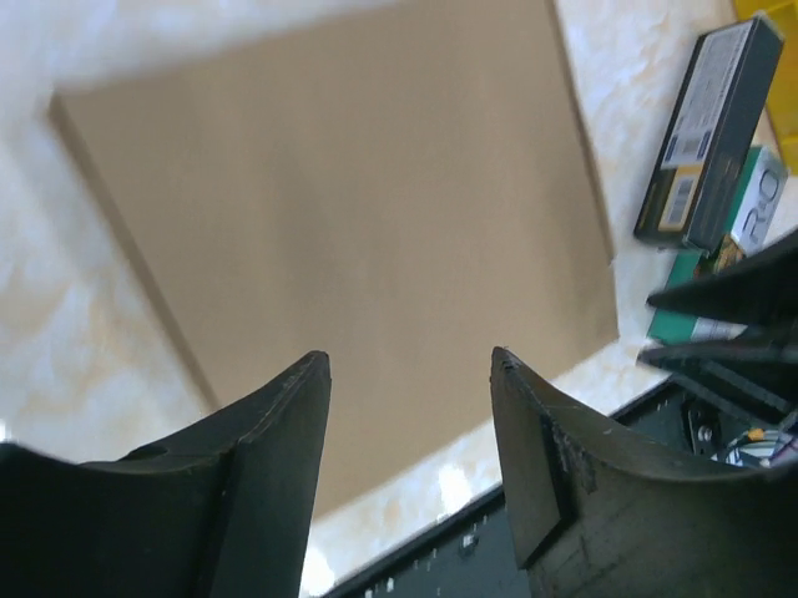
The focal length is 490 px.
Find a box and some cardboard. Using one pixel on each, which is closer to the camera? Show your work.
Box: pixel (736, 59), depth ~ 38.0 cm
Cardboard: pixel (362, 187), depth ~ 30.6 cm
Compare the depths: 30.6 < 38.0
Closer to the camera: cardboard
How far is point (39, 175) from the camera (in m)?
0.236
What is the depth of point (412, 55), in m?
0.309
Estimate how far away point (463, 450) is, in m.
0.365
